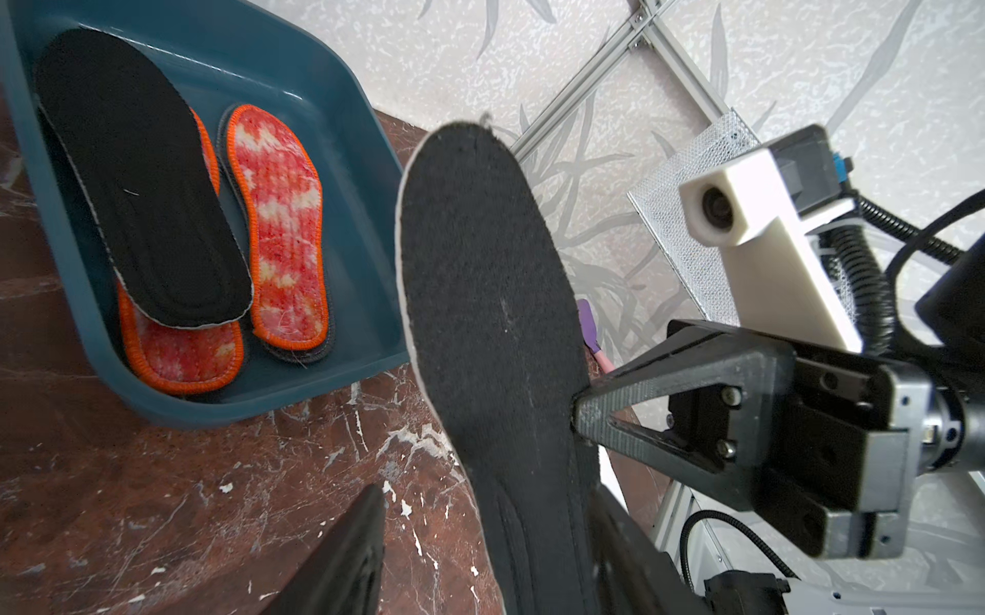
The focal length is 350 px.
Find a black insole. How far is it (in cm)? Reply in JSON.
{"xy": [118, 114], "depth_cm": 23.7}
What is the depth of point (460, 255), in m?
0.12
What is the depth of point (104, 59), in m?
0.25
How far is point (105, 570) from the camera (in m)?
0.17
